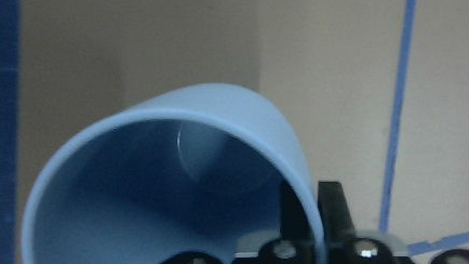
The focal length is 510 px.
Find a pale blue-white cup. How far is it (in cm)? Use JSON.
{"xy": [178, 173], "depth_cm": 22.6}
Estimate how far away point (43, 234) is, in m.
0.136
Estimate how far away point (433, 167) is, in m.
0.383
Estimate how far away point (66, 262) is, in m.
0.143
